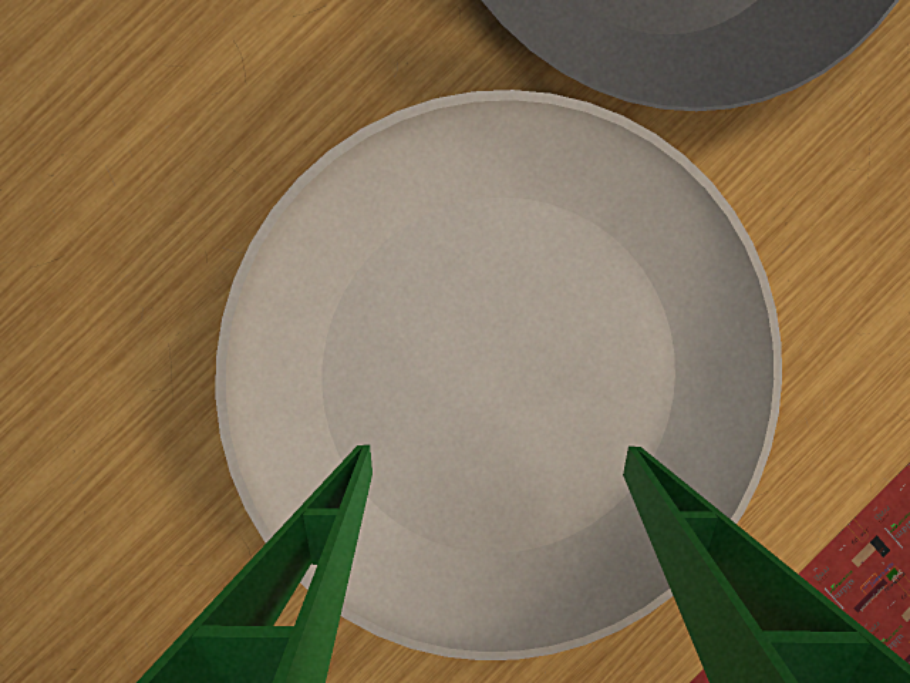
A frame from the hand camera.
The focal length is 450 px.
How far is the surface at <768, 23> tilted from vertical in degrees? 66
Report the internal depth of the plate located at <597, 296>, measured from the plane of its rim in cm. 2
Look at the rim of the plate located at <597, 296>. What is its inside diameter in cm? 26
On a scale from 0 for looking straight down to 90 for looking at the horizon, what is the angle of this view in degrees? 7
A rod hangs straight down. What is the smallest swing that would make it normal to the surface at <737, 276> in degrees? 44
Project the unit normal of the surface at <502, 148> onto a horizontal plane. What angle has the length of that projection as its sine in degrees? 27
